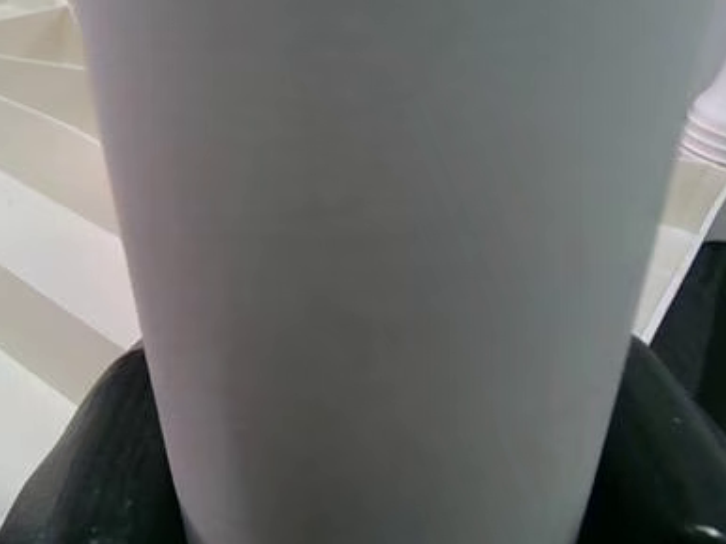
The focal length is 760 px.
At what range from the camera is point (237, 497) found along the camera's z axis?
5.6 centimetres

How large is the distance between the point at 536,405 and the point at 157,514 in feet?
0.098

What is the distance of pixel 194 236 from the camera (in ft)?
0.167

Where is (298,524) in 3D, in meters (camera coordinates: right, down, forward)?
(-0.005, 0.018, 0.055)

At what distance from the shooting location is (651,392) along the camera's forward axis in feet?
0.217

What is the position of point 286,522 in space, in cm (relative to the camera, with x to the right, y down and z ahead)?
(-0.6, 1.8, 5.5)

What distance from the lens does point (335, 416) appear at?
0.170 feet

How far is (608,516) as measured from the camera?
60mm

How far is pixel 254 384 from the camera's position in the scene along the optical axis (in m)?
0.052

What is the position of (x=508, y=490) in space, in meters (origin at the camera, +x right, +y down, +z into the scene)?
(0.010, 0.016, 0.055)

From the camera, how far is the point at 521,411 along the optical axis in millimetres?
53

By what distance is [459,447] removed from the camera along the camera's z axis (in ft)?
0.173

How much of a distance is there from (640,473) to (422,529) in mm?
18

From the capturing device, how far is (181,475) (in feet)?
0.196

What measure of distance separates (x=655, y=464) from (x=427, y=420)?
0.020 metres

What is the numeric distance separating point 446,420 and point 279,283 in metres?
0.015

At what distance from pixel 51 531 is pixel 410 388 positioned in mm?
28
